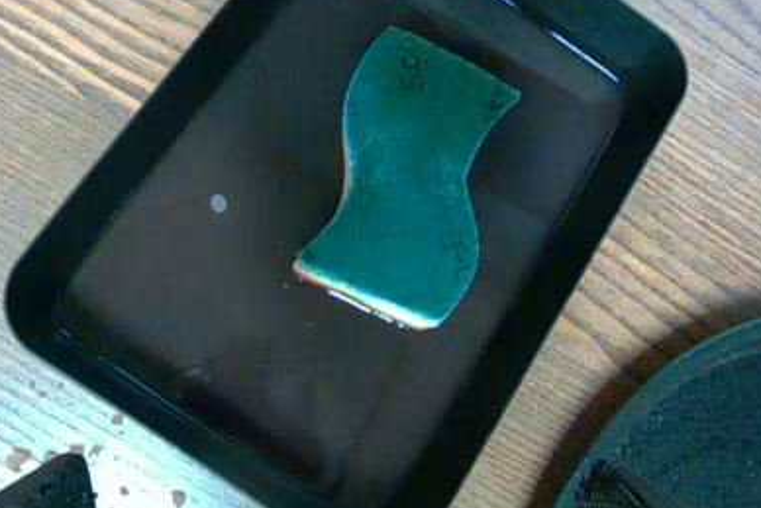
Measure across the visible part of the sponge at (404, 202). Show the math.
True size ~ 12.0 cm
Opposite edges: (371, 313), (451, 52)
Size in pixels = sqrt((451 - 371)**2 + (313 - 52)**2) = 273 px
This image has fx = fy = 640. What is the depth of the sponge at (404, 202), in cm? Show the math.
Distance = focal length * true size / size in pixels = 640 * 12.0 / 273 = 28.1 cm
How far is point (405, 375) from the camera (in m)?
0.289
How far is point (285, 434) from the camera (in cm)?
27.7
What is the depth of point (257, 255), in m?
0.286
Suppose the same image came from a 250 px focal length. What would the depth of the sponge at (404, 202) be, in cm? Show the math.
Distance = focal length * true size / size in pixels = 250 * 12.0 / 273 = 11.0 cm
